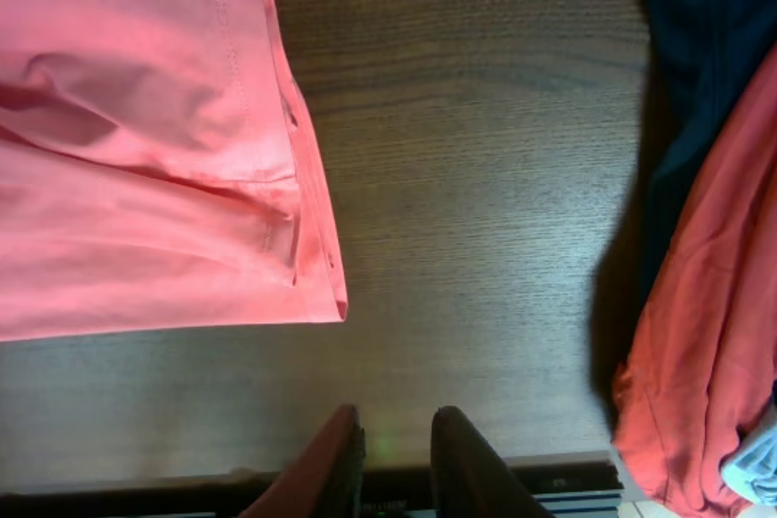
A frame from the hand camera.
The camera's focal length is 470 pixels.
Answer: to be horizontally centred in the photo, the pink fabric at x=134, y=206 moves right.
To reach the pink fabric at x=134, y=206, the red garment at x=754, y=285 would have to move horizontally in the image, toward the left.
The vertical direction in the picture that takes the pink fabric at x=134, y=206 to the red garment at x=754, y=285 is down.
